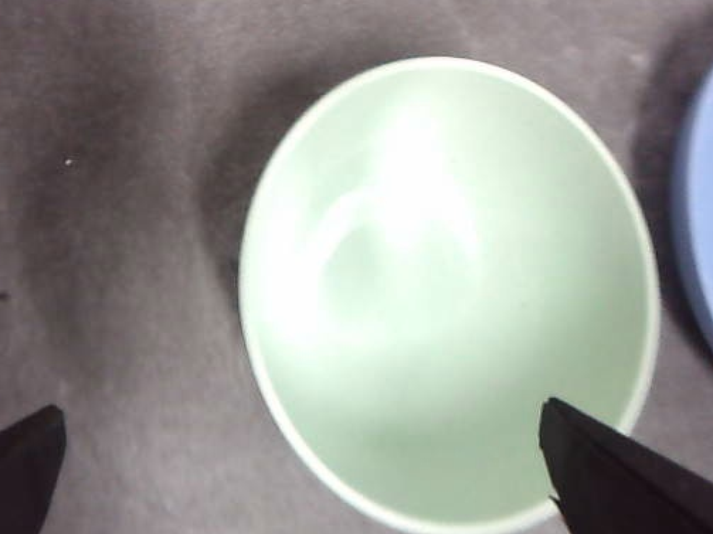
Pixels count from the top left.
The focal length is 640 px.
Follow the gripper's pointing line: does it get within 2.7 cm of the green bowl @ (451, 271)? True or false? -> false
Would moving the gripper 40 cm in its pointing direction leave it still before the blue plate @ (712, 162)? True or false? -> false
I want to point straight at the blue plate. In my camera view, up or down? -> The answer is up.
What lateral offset separates the blue plate from the gripper's fingertips? -> Close to 17.7 cm right.
